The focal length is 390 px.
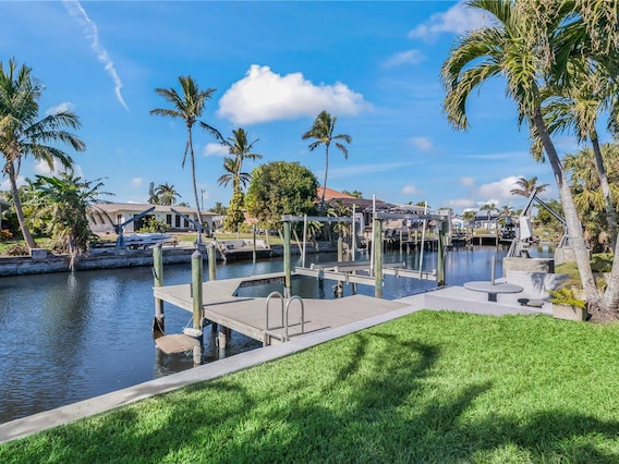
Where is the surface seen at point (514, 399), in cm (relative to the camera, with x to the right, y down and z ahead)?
(218, 177, 412)

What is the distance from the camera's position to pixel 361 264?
17145 millimetres

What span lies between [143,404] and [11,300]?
16.3 meters

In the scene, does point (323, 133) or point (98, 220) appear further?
point (98, 220)

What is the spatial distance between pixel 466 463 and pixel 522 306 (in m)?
6.70

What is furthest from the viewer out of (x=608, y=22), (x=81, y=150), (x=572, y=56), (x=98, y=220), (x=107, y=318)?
(x=98, y=220)

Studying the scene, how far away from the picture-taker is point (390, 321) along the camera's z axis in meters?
7.76

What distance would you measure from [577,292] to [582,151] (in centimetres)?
2032

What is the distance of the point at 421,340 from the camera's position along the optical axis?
639 centimetres

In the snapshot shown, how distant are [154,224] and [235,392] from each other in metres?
41.2

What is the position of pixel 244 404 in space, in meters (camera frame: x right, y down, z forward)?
(-0.70, 1.85, 4.15)

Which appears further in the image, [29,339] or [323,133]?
[323,133]

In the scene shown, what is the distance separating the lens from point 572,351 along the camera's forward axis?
18.6ft

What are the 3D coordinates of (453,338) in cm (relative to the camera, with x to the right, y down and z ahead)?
(239, 176, 644)

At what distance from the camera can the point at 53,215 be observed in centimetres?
2430

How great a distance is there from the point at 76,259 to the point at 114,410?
77.8 ft

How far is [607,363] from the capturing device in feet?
17.0

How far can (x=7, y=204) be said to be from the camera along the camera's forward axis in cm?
3433

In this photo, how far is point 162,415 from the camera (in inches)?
154

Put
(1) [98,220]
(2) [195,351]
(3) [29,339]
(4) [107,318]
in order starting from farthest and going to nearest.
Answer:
(1) [98,220] → (4) [107,318] → (3) [29,339] → (2) [195,351]

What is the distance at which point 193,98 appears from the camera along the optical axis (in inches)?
1232

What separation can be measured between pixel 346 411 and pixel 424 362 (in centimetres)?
189

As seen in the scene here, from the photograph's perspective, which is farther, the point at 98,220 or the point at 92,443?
the point at 98,220
